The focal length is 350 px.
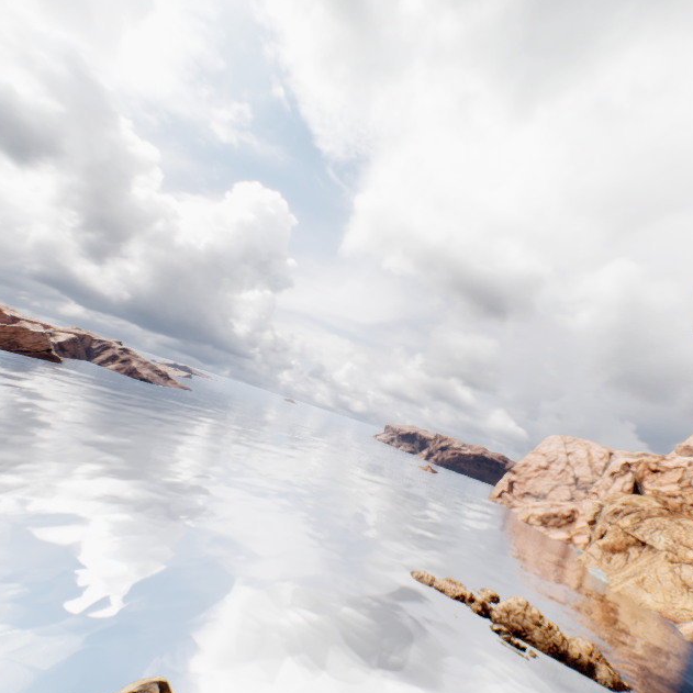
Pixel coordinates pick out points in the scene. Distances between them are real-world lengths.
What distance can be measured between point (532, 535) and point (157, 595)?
79651mm

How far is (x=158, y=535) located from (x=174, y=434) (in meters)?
38.0

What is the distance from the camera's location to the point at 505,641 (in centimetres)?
2821

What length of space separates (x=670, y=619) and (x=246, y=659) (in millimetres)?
60944

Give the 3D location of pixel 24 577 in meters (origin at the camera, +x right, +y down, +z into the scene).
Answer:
(-17.32, 12.47, 18.95)

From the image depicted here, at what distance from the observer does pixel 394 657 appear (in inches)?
869

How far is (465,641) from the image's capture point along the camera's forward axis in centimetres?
2635

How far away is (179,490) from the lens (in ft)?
124

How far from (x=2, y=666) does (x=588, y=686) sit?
117ft

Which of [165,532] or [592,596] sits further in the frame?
[592,596]

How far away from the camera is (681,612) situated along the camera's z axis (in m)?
47.5

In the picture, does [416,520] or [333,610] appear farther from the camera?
[416,520]

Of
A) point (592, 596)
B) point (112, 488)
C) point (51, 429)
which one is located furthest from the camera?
point (592, 596)

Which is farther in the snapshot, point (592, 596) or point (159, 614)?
point (592, 596)

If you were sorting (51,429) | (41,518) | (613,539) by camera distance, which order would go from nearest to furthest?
(41,518), (51,429), (613,539)

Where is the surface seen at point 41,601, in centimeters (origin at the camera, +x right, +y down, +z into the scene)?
(-1538, 1288, 1772)

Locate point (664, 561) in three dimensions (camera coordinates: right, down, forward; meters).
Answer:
(49.43, 33.55, 54.15)

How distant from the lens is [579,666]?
27336 mm

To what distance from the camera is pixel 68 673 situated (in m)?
14.5

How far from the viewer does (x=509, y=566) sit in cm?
4860

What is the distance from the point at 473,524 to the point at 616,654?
118 ft

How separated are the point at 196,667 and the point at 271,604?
7187 mm

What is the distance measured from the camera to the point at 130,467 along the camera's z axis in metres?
39.7
